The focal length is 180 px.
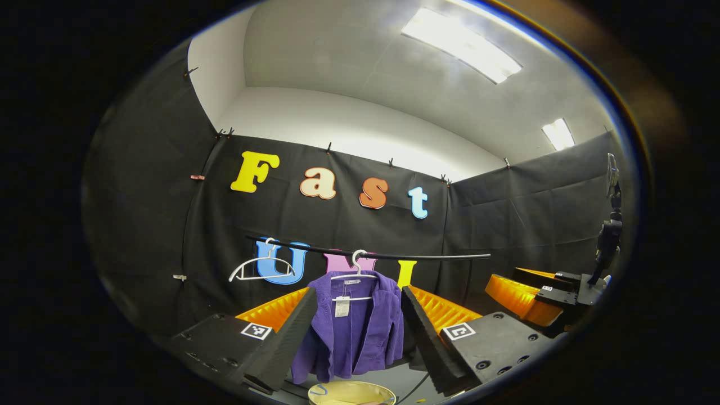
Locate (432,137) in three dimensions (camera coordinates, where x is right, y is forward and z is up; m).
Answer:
(0.983, 2.109, 1.016)

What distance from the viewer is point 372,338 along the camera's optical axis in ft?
1.448

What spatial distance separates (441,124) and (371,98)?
1.079m

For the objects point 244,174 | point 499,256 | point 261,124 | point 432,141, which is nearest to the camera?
point 499,256

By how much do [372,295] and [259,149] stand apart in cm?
120.9

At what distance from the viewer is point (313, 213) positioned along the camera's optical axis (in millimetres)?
1048

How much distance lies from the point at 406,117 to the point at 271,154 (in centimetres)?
190.9

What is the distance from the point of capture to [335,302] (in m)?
0.474

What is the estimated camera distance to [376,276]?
0.548 metres

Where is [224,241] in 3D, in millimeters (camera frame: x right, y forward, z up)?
(-798, 831, -245)

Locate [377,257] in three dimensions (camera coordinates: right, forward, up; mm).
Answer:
(57, 528, -186)

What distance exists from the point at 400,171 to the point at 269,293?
1.327 m

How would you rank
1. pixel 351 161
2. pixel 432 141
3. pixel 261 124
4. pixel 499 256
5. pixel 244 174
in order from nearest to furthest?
pixel 499 256
pixel 244 174
pixel 351 161
pixel 261 124
pixel 432 141

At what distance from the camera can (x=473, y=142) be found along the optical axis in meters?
2.309

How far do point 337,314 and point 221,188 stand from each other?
3.470 ft

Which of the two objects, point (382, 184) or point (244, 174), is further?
point (382, 184)

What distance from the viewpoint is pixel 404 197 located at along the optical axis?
1.279 m

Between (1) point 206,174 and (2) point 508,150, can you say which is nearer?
(1) point 206,174

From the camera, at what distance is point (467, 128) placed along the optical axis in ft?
6.789

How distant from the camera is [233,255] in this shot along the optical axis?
2.709 feet

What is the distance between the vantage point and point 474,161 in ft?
7.139

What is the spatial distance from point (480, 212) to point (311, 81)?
2.576 metres

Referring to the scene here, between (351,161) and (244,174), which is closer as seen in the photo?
(244,174)
